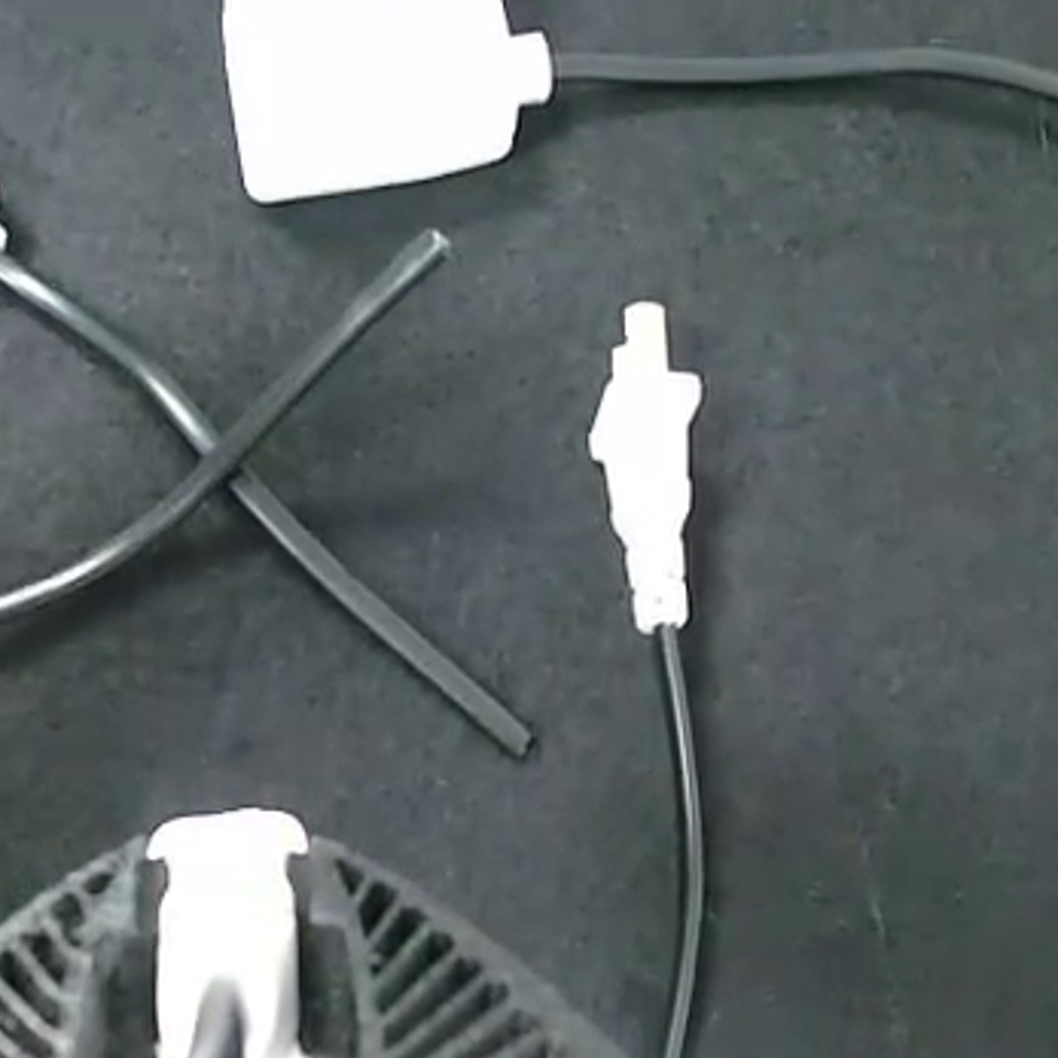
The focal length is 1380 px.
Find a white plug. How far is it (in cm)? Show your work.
Position in the image: (638, 437)
Opposite edges: (634, 607), (651, 303)
Size in pixels = √((651 - 634)² + (607 - 303)²) = 304 px
Actual size ≈ 5.0 cm
Distance = focal length · actual size / size in pixels = 1380 · 5.0 / 304 = 22.7 cm
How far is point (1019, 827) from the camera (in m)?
0.217
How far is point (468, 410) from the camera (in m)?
0.241
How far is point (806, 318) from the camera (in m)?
0.241
